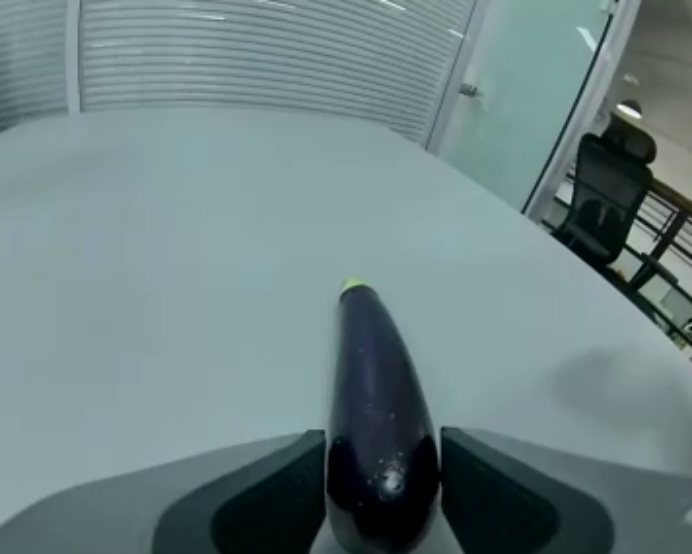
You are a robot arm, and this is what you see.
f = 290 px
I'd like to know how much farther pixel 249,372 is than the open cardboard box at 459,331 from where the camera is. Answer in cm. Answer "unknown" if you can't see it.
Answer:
unknown
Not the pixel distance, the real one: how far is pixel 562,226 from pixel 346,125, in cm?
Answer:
97.4 cm.
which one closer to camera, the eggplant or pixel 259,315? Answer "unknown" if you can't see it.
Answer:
The eggplant.
